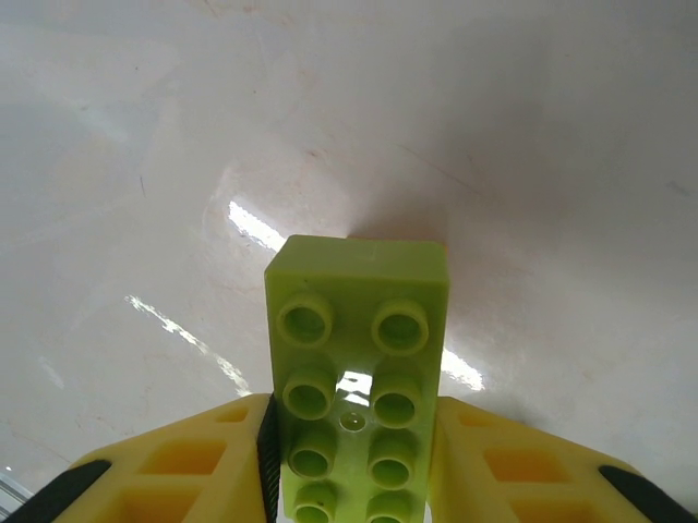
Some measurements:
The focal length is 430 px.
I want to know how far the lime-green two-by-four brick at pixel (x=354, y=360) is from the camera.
Approximately 77 millimetres
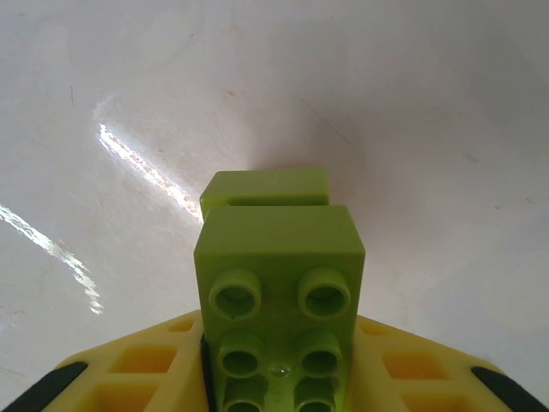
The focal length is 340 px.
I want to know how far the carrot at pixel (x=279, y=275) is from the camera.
Approximately 67 millimetres
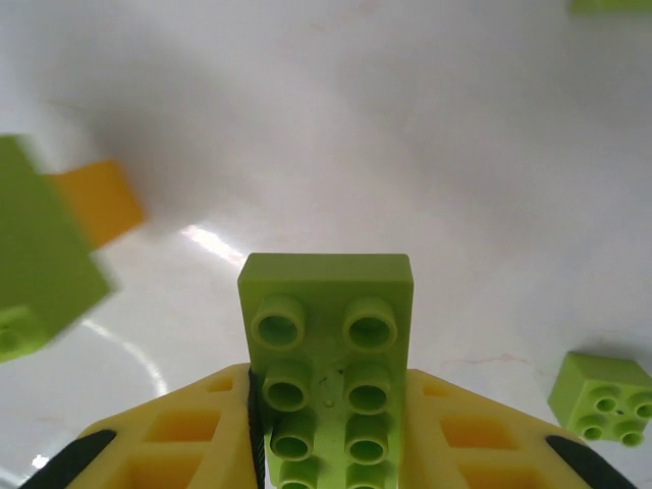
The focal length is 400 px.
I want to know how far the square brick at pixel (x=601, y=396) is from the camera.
Approximately 167 millimetres
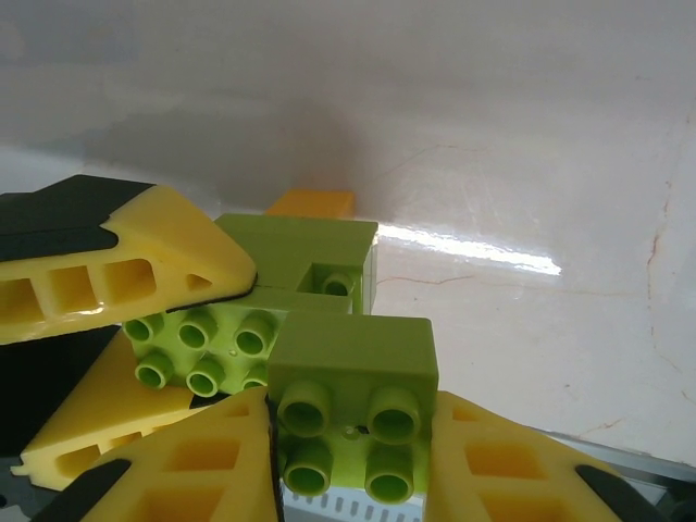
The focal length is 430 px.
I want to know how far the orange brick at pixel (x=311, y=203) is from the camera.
Approximately 188 millimetres
